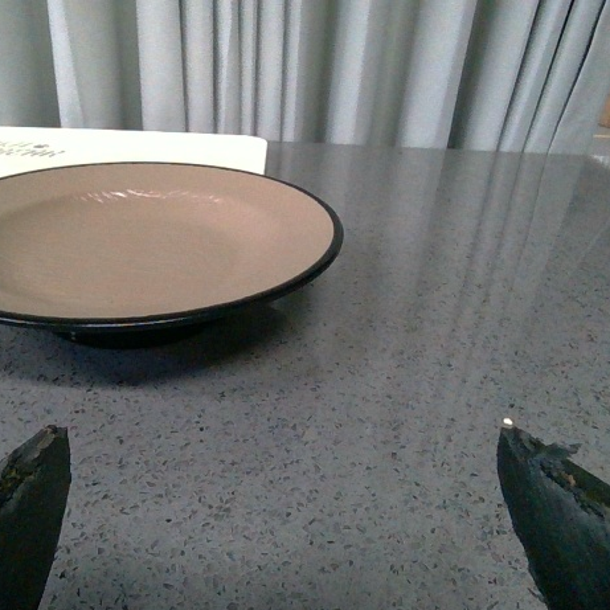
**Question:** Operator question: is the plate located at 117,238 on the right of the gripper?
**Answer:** No.

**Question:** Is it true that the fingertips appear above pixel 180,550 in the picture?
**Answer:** Yes.

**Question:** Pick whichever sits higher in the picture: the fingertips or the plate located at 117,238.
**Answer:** The plate located at 117,238.

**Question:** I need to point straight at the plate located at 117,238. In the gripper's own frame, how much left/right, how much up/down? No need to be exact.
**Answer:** 8 cm left, 5 cm down.

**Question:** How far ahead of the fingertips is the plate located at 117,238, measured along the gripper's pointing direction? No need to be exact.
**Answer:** ~23 cm.

